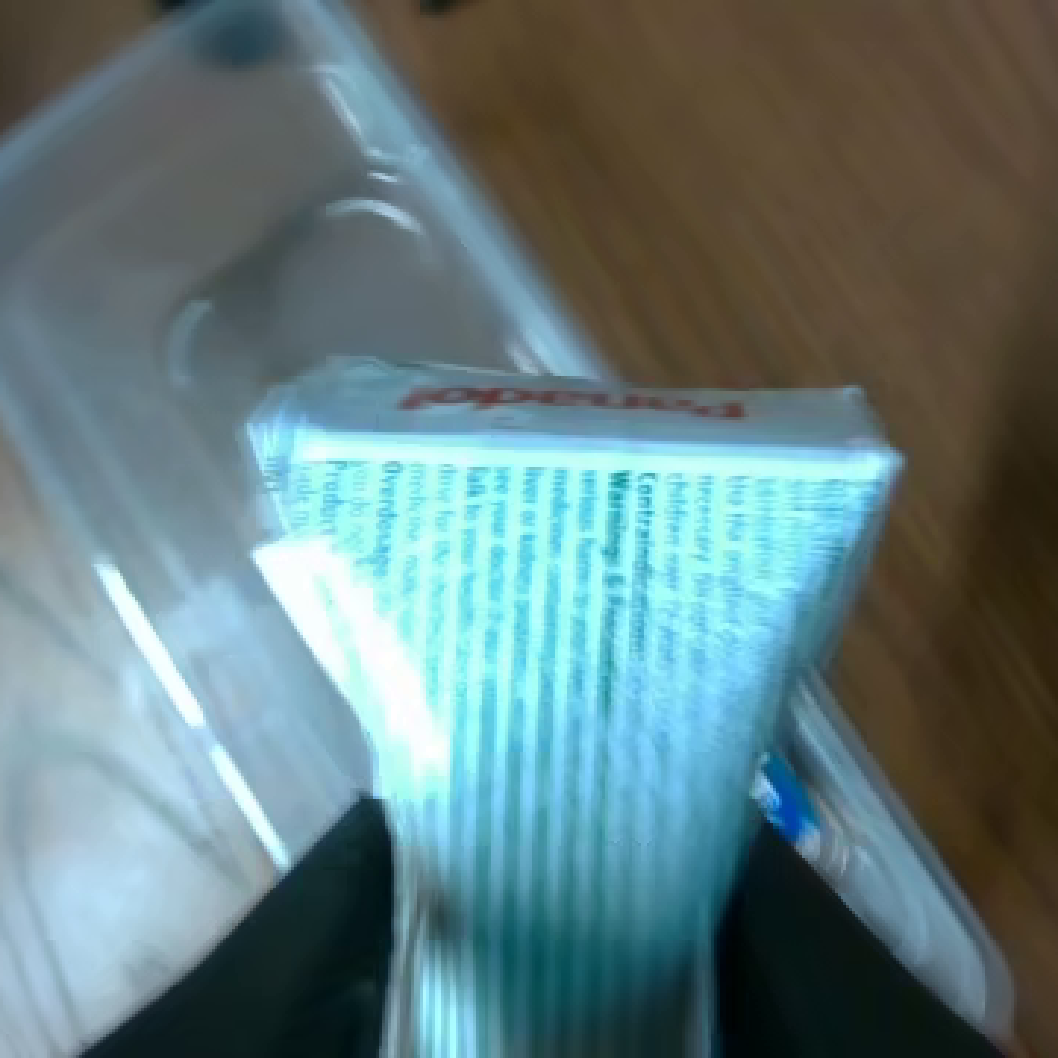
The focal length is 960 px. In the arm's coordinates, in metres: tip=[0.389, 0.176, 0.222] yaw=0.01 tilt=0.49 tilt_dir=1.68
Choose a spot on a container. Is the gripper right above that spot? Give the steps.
Container: at (224, 224)
Going straight down, the gripper lands at: (550, 875)
Offset right in the image ≈ -0.132 m
Offset up in the image ≈ 0.159 m
Image right, in the arm's axes = (cos(yaw), sin(yaw)) = (cos(0.01), sin(0.01)) = (1.000, 0.010)
Image up, in the arm's axes = (-sin(yaw), cos(yaw)) = (-0.010, 1.000)
Move = offset right · image right + offset up · image up = -0.132 · (1.000, 0.010) + 0.159 · (-0.010, 1.000) = (-0.134, 0.158) m
New position = tip + move = (0.389, 0.176) + (-0.134, 0.158) = (0.255, 0.334) m
Distance to move = √((-0.134)² + 0.158²) = 0.207 m
Lined up (within 0.02 m)? 0.207 ≥ 0.02, so no
